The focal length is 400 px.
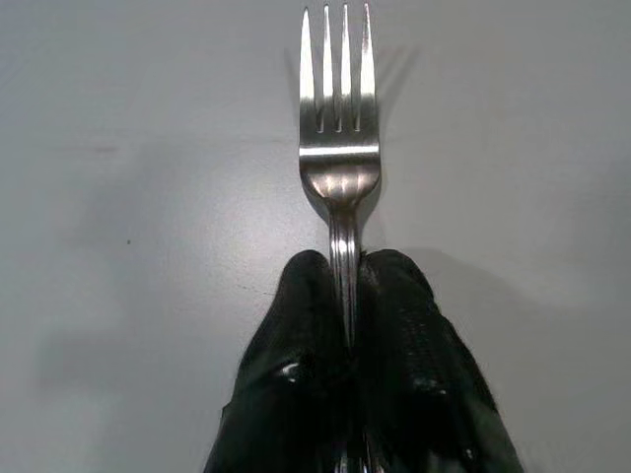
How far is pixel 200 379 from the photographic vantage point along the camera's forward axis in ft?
0.356

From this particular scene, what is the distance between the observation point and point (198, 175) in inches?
4.79

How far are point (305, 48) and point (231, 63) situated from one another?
3.0cm

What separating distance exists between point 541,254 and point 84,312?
0.131 meters

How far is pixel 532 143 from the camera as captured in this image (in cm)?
11.7

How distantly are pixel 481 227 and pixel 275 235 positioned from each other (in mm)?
59

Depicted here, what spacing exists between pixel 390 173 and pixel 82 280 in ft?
0.315

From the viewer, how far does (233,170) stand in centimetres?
12.2

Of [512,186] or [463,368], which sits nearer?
[463,368]

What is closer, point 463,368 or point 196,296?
point 463,368

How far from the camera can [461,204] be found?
4.49 inches

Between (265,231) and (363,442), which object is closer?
(363,442)

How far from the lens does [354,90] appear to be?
0.370 ft

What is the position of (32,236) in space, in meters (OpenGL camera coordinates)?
(-0.086, -0.001, -0.121)

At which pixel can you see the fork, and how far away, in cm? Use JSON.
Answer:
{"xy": [341, 147], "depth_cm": 10.7}

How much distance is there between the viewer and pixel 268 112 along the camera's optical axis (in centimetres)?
12.6

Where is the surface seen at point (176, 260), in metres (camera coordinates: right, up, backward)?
(-0.041, -0.008, -0.117)

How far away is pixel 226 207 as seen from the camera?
4.69 inches
